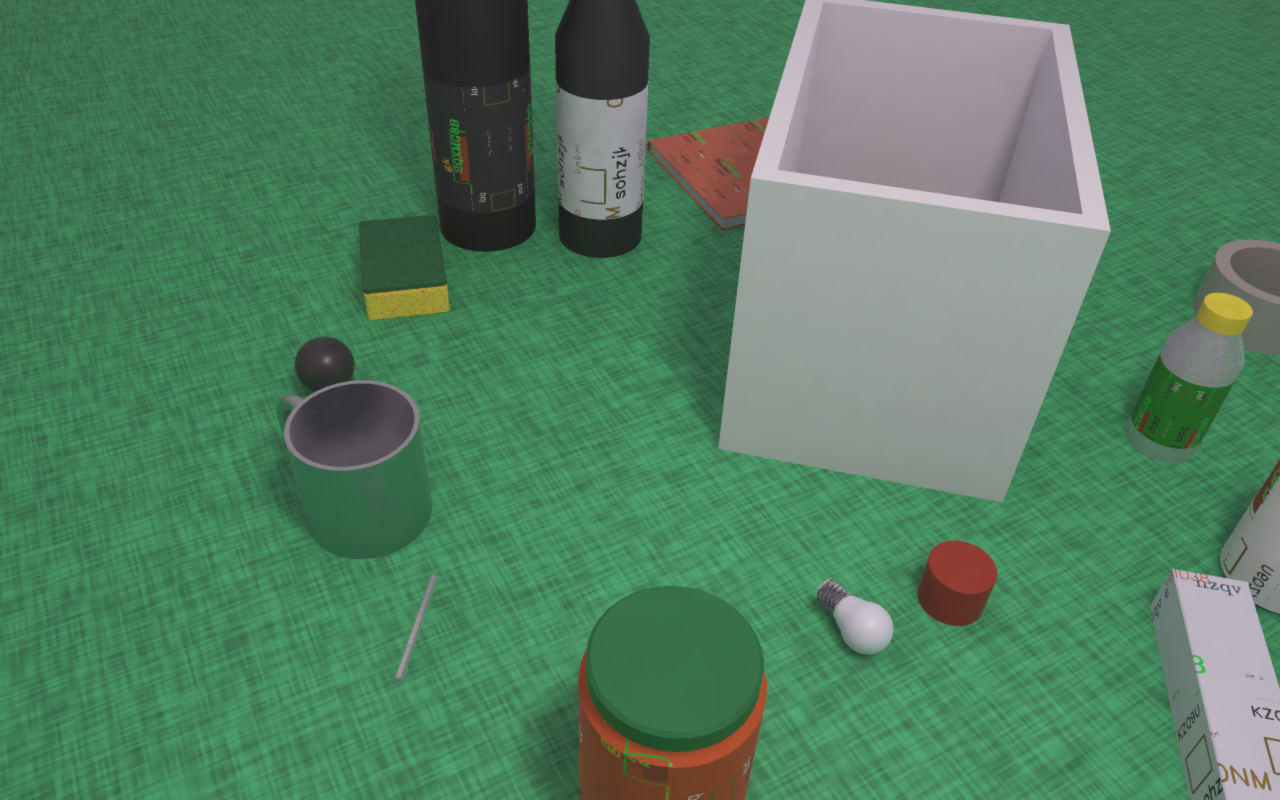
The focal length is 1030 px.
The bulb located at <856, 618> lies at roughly 0.602 m from the camera.
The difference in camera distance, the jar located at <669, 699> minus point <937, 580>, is -0.172 m.
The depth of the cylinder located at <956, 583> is 0.616 m.
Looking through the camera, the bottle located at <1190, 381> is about 0.701 m away.
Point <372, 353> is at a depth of 0.808 m.
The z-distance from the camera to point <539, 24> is 1.301 m.
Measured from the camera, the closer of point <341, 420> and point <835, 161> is point <341, 420>.
